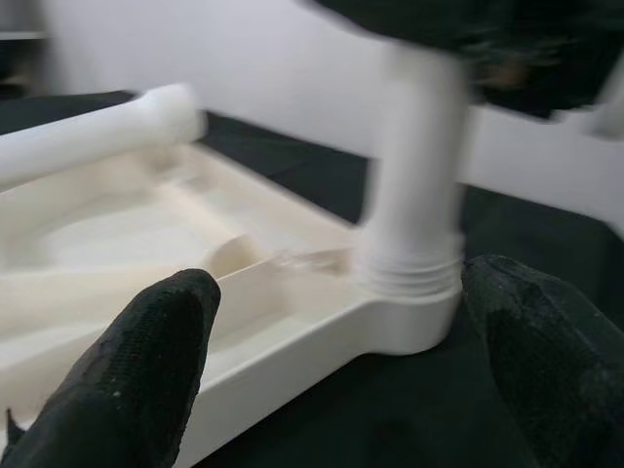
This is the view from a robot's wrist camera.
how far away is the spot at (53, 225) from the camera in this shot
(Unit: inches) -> around 11.8 inches
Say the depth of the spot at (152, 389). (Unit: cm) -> around 6.5 centimetres
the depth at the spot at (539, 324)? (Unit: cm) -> around 7.0 centimetres
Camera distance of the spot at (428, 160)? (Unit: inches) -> around 7.1 inches
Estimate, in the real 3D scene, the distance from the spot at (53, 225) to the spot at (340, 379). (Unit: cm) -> around 24.6 centimetres
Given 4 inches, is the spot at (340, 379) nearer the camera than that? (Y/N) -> N
